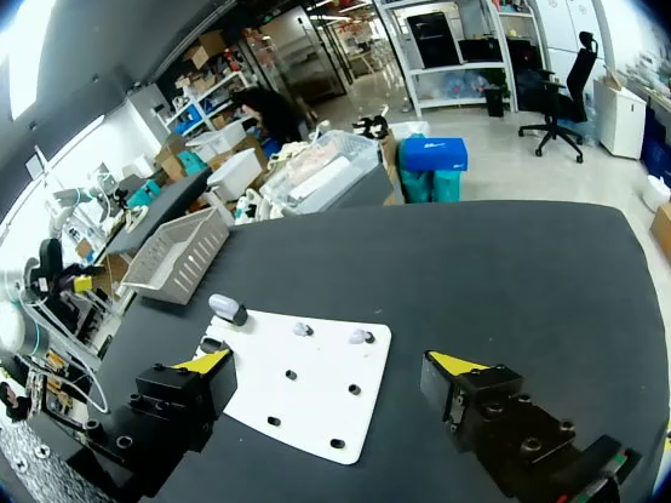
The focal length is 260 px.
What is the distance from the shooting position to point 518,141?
1650 millimetres

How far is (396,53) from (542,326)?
330.6cm

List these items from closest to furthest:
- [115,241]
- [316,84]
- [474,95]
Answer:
[115,241] < [474,95] < [316,84]

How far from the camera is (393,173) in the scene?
107.8cm

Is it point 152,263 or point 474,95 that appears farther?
point 474,95

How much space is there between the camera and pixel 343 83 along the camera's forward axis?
429.3 centimetres

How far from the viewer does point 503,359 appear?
20.0 centimetres

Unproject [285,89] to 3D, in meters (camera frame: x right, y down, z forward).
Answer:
(-0.727, -2.419, 3.192)

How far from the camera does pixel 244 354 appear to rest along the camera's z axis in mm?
319

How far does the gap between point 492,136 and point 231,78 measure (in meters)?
3.32

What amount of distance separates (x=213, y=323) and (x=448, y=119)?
288.3 cm

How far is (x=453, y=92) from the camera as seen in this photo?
2322mm

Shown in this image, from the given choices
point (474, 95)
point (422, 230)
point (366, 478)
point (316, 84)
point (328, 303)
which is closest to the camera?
point (366, 478)

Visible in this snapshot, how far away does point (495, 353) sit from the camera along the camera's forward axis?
0.684 feet

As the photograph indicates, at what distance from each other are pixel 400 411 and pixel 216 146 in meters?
3.01

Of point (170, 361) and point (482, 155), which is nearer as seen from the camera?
point (170, 361)

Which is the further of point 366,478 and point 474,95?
point 474,95

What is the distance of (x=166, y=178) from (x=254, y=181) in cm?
234.6

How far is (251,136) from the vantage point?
2779 millimetres

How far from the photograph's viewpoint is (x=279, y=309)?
14.35 inches

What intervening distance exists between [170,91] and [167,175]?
7.522ft

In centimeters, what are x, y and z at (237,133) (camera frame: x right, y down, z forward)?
(-111.6, -137.1, 258.4)

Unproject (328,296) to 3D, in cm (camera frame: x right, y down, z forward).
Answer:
(-0.9, 6.2, 34.7)
